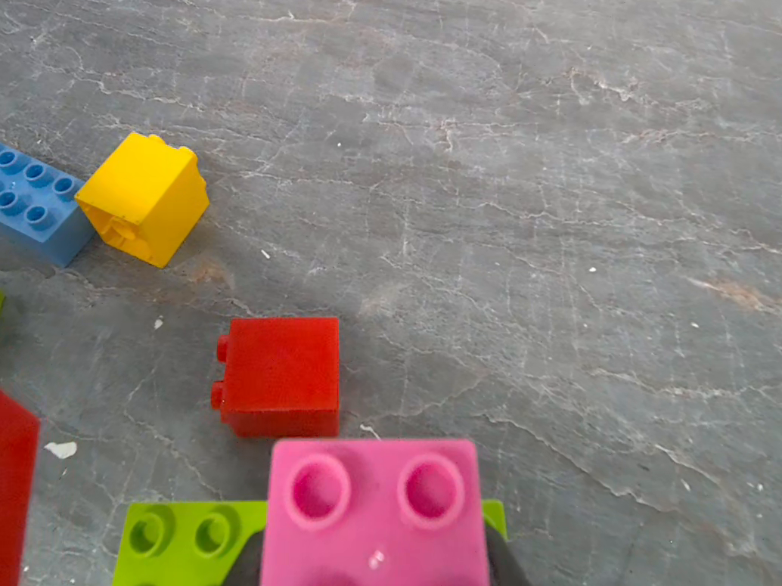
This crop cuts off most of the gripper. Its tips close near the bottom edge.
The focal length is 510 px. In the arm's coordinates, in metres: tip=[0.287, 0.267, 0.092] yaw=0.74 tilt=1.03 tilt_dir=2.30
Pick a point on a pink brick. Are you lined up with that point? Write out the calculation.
Pink brick: pixel (376, 585)
Where the gripper would land, going straight down: (374, 555)
Offset right in the image: about 0.000 m
Offset up in the image: about -0.005 m
Image right, in the arm's axes = (cos(yaw), sin(yaw)) = (cos(0.74), sin(0.74)) = (0.738, 0.674)
Image up, in the arm's axes = (-sin(yaw), cos(yaw)) = (-0.674, 0.738)
Move = offset right * image right + offset up * image up = 0.000 * (0.738, 0.674) + (-0.005) * (-0.674, 0.738) = (0.003, -0.004) m
Goal = tip + move = (0.287, 0.267) + (0.003, -0.004) = (0.290, 0.263) m
Length of the move = sqrt(0.003^2 + (-0.004)^2) = 0.005 m
Lined up (within 0.02 m)? 0.005 < 0.02, so yes
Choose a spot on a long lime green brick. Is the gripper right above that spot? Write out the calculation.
Long lime green brick: pixel (162, 568)
Where the gripper would land, going straight down: (374, 555)
Offset right in the image: about -0.052 m
Offset up in the image: about 0.000 m
Image right, in the arm's axes = (cos(yaw), sin(yaw)) = (cos(0.74), sin(0.74)) = (0.738, 0.674)
Image up, in the arm's axes = (-sin(yaw), cos(yaw)) = (-0.674, 0.738)
Move = offset right * image right + offset up * image up = -0.052 * (0.738, 0.674) + 0.000 * (-0.674, 0.738) = (-0.038, -0.035) m
Goal = tip + move = (0.287, 0.267) + (-0.038, -0.035) = (0.249, 0.232) m
Length of the move = sqrt((-0.038)^2 + (-0.035)^2) = 0.052 m
Lined up (within 0.02 m)? 0.052 >= 0.02, so no
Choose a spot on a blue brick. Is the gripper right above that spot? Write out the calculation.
Blue brick: pixel (12, 199)
Where the gripper would land, going straight down: (374, 555)
Offset right in the image: about -0.155 m
Offset up in the image: about 0.130 m
Image right, in the arm's axes = (cos(yaw), sin(yaw)) = (cos(0.74), sin(0.74)) = (0.738, 0.674)
Image up, in the arm's axes = (-sin(yaw), cos(yaw)) = (-0.674, 0.738)
Move = offset right * image right + offset up * image up = -0.155 * (0.738, 0.674) + 0.130 * (-0.674, 0.738) = (-0.202, -0.009) m
Goal = tip + move = (0.287, 0.267) + (-0.202, -0.009) = (0.085, 0.258) m
Length of the move = sqrt((-0.202)^2 + (-0.009)^2) = 0.202 m
Lined up (within 0.02 m)? 0.202 >= 0.02, so no
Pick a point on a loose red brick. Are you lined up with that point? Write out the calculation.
Loose red brick: pixel (280, 377)
Where the gripper would land, going straight down: (374, 555)
Offset right in the image: about -0.031 m
Offset up in the image: about 0.054 m
Image right, in the arm's axes = (cos(yaw), sin(yaw)) = (cos(0.74), sin(0.74)) = (0.738, 0.674)
Image up, in the arm's axes = (-sin(yaw), cos(yaw)) = (-0.674, 0.738)
Move = offset right * image right + offset up * image up = -0.031 * (0.738, 0.674) + 0.054 * (-0.674, 0.738) = (-0.059, 0.019) m
Goal = tip + move = (0.287, 0.267) + (-0.059, 0.019) = (0.228, 0.286) m
Length of the move = sqrt((-0.059)^2 + 0.019^2) = 0.062 m
Lined up (within 0.02 m)? 0.062 >= 0.02, so no
